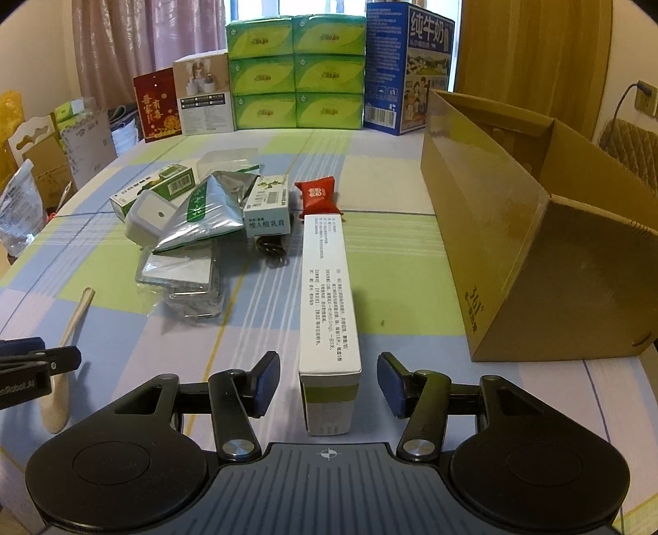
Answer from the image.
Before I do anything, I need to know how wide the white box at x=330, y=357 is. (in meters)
Approximately 0.022 m

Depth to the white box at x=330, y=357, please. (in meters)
Approximately 0.110 m

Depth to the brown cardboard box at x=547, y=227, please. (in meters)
Approximately 0.119 m

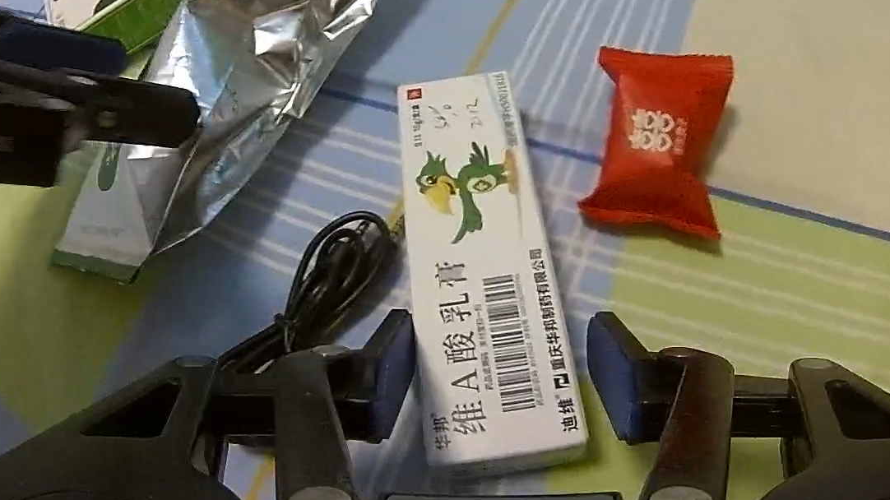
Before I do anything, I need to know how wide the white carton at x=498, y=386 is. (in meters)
Approximately 0.037 m

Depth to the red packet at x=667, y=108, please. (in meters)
Approximately 0.195 m

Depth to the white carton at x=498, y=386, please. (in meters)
Approximately 0.145 m

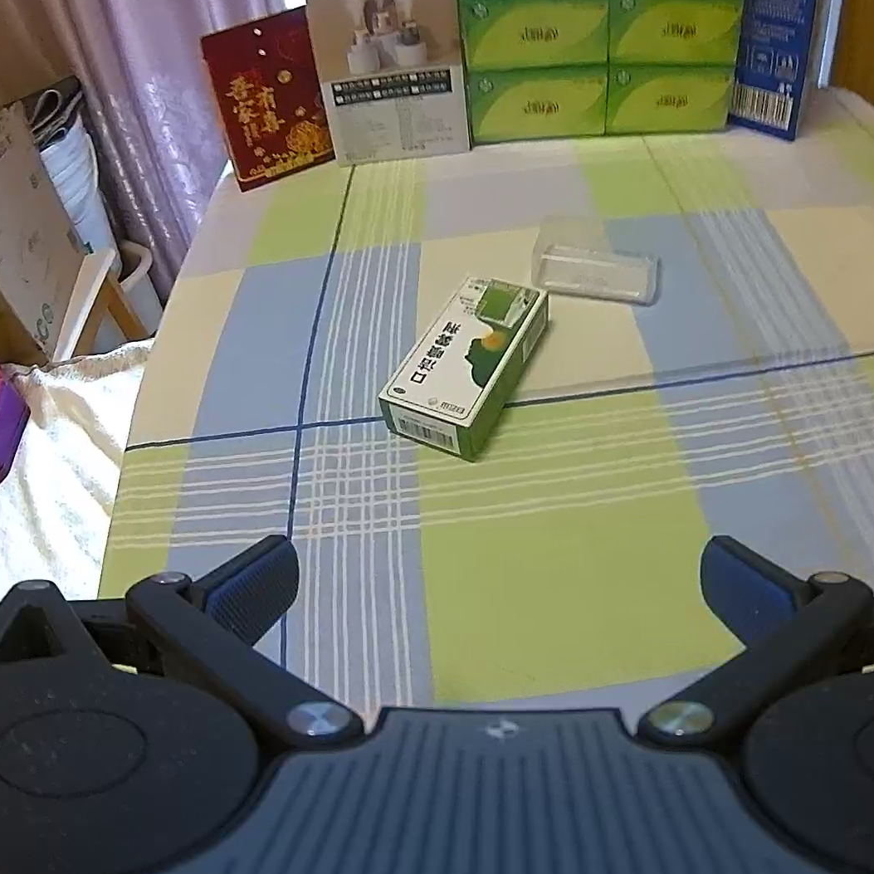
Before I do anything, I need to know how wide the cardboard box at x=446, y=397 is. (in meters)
Approximately 0.061 m

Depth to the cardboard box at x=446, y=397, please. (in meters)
Approximately 0.331 m

